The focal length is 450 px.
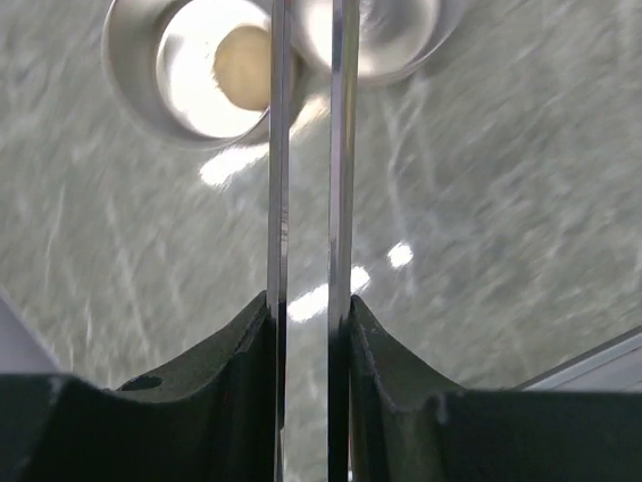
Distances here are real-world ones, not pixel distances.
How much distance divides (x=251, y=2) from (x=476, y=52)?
0.556 feet

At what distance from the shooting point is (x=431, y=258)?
0.36m

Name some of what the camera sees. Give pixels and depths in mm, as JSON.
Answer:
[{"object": "lunch box", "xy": [122, 58], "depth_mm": 290}]

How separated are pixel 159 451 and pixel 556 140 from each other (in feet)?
1.18

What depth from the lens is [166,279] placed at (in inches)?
14.93

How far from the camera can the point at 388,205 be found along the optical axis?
353mm

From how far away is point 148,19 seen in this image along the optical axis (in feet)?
1.00

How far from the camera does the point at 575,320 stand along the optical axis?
36.2 centimetres

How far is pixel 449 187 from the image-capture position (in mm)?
347

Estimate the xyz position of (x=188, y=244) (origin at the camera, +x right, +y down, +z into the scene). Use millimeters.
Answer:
(-110, 3, 372)

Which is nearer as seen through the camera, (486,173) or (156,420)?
(156,420)

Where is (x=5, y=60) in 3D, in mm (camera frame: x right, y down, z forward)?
(-246, -140, 351)

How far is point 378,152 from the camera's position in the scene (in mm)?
345

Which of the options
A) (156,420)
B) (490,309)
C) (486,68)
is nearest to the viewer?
(156,420)

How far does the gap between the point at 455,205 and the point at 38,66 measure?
13.52 inches

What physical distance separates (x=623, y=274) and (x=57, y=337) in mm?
487

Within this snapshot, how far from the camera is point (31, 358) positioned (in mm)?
409

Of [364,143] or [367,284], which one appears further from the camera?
[367,284]
